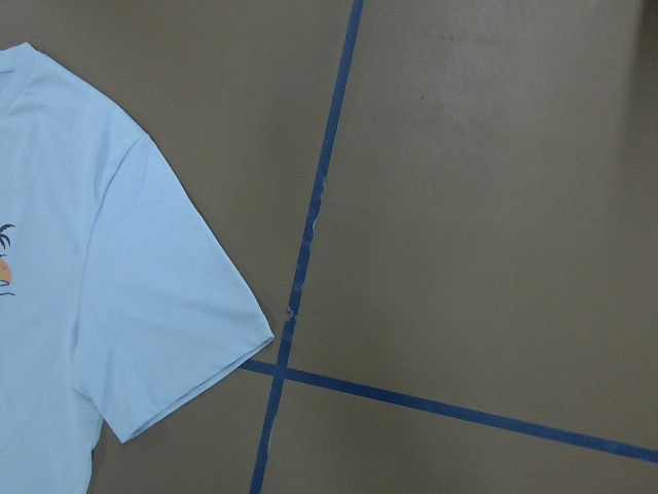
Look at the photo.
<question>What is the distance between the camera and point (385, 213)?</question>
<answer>16.7 inches</answer>
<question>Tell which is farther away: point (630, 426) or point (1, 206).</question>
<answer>point (1, 206)</answer>
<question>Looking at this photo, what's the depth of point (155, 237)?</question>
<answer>17.6 inches</answer>
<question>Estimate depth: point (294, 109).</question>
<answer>17.4 inches</answer>
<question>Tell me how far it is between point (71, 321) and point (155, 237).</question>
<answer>4.5 inches</answer>
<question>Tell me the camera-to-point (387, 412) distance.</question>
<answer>16.1 inches</answer>
